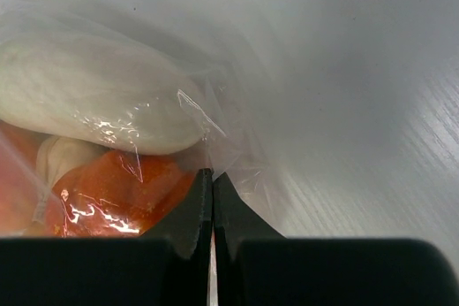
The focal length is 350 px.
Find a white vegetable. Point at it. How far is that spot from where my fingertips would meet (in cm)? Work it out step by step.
Where the fingertips would meet: at (213, 179), depth ≈ 14.9 cm
White vegetable: at (112, 94), depth ≈ 14.7 cm
Forward = object depth − fingertip depth = 14.7 − 14.9 = -0.2 cm
Right of the fingertips ≈ -4.3 cm
Down from the fingertips ≈ -3.6 cm
Straight-line distance = √(forward² + right² + down²) = √((-0.2)² + (-4.3)² + (-3.6)²) = 5.6 cm
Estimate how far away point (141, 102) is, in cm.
14.7
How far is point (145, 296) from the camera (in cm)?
3.2
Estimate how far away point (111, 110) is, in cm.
14.5
